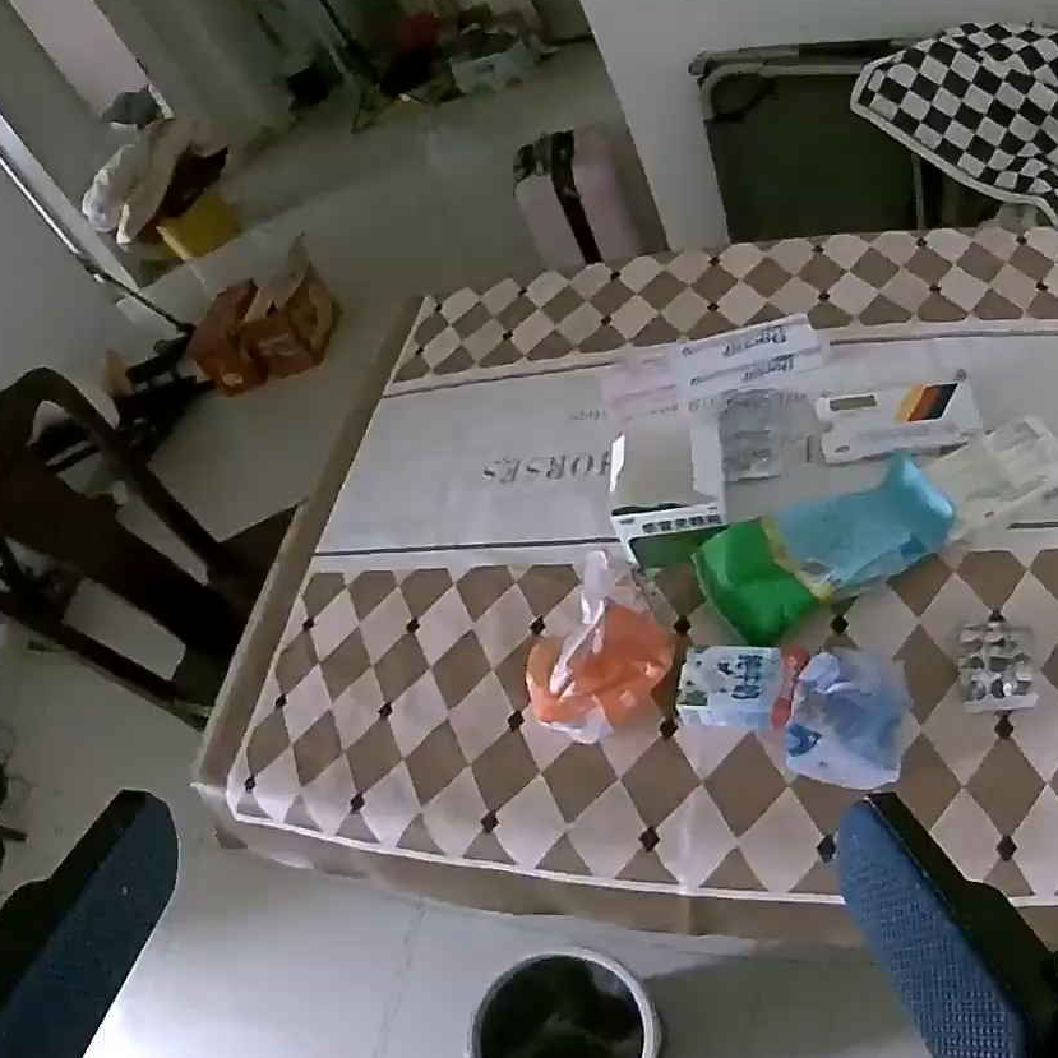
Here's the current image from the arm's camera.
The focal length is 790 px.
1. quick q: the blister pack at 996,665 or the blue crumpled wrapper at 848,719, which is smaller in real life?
The blister pack.
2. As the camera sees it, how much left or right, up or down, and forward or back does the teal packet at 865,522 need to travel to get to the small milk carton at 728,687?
Left: 4.5 inches; down: 4.4 inches; back: 1.1 inches.
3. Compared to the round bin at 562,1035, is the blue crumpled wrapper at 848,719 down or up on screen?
Up.
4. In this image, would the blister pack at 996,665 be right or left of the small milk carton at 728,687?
Right.
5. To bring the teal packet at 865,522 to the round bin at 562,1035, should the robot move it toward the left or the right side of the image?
Left.
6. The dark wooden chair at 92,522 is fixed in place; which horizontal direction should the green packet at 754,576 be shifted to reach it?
Left.
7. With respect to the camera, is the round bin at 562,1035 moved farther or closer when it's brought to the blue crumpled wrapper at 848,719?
Closer.
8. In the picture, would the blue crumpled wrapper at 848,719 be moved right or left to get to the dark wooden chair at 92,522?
Left.
